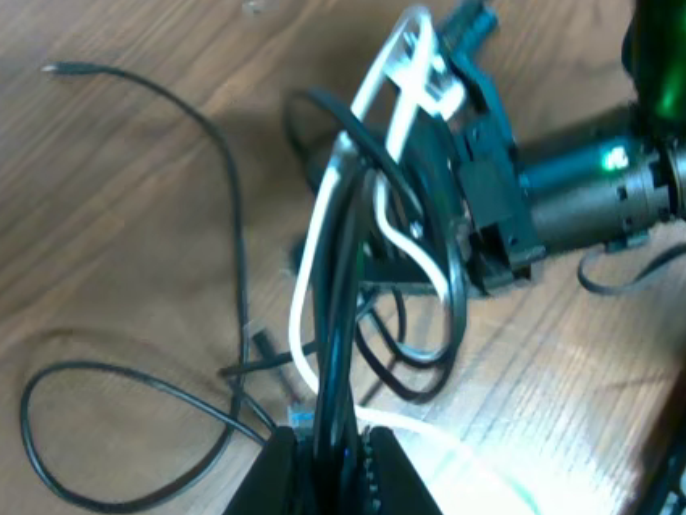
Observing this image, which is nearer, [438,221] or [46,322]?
[438,221]

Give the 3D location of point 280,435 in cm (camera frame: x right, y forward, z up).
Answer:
(-1.0, 8.5, -2.9)

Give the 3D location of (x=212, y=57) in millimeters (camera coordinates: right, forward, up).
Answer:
(-95, 383, 145)

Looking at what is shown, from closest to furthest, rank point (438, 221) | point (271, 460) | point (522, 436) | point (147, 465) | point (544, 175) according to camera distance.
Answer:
point (271, 460)
point (438, 221)
point (544, 175)
point (147, 465)
point (522, 436)

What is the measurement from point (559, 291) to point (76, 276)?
0.332 metres

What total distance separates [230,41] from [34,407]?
28.1cm

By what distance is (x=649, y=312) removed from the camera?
1.290 ft

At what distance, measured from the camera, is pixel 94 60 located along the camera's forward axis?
14.44 inches

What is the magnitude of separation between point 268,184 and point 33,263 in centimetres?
15.9

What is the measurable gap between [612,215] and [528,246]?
3.6cm

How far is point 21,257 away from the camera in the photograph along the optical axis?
326mm

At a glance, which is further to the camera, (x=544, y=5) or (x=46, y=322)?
(x=544, y=5)

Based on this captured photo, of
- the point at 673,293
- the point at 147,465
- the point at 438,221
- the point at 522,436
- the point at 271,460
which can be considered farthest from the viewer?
the point at 673,293

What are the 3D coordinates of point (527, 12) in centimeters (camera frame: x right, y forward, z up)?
(15.3, 44.2, 20.4)

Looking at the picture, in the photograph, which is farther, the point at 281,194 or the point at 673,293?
the point at 673,293

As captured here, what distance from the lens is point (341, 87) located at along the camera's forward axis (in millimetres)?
394

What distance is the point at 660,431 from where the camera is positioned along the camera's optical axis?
1.217 ft

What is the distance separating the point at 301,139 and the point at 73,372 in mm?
215

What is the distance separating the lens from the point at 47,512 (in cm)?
29.4

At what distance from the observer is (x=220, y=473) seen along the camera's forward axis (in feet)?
1.033

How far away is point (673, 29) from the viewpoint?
15.9 centimetres

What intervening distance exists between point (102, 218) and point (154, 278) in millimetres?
53

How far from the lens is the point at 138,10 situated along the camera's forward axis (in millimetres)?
382
